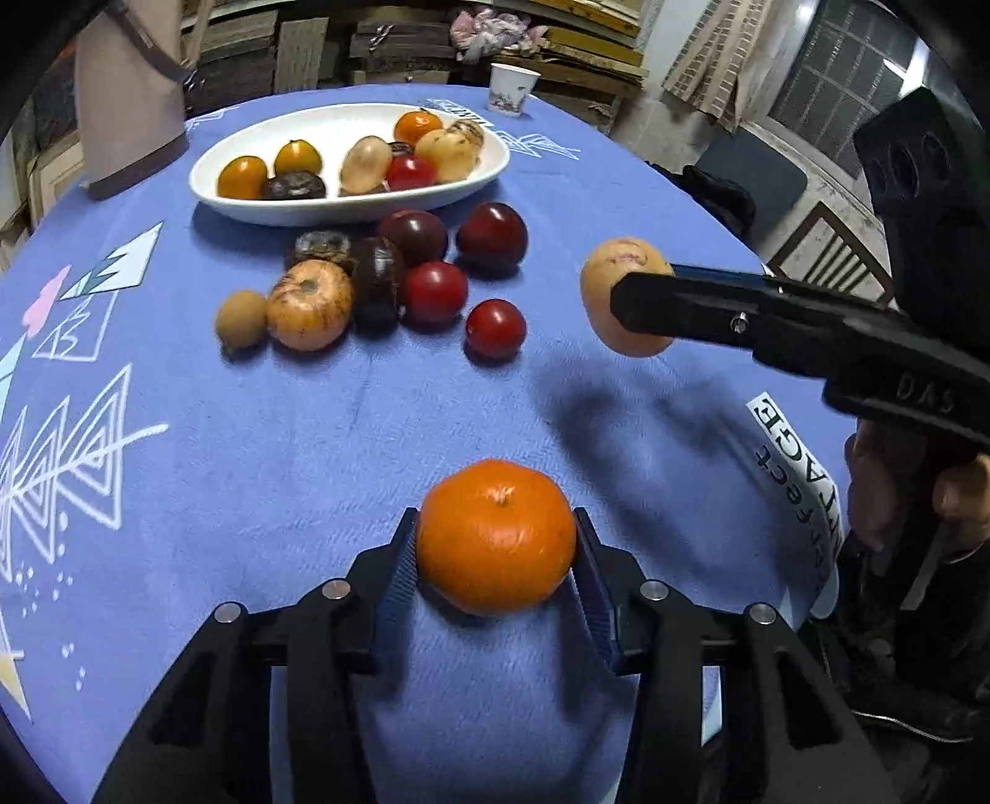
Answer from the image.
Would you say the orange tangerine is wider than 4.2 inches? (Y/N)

N.

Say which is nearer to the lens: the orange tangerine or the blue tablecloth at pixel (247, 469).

The orange tangerine.

